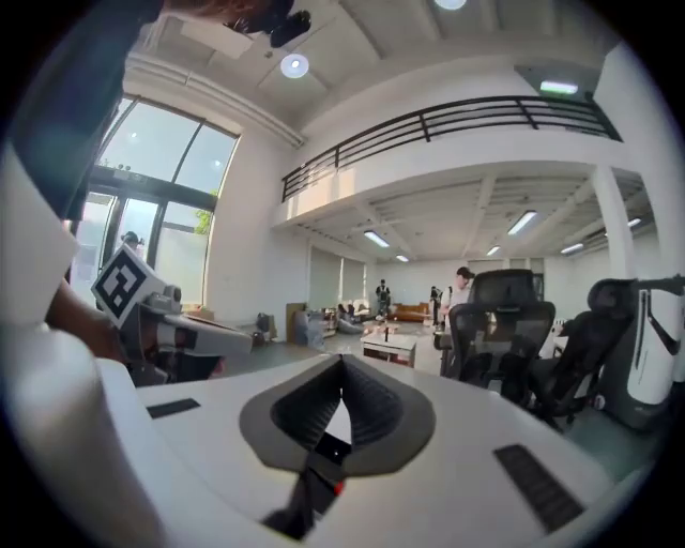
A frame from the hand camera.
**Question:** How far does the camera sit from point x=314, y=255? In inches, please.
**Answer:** Estimated at 178.0in.

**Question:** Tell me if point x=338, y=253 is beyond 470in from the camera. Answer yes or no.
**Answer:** No

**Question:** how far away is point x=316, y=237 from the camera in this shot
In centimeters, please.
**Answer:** That's 445.9cm.

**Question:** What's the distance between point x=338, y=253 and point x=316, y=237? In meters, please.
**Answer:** Straight line: 1.064m.

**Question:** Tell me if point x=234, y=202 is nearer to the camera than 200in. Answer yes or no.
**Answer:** Yes

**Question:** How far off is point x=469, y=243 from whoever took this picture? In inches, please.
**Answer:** It's 155.9in away.

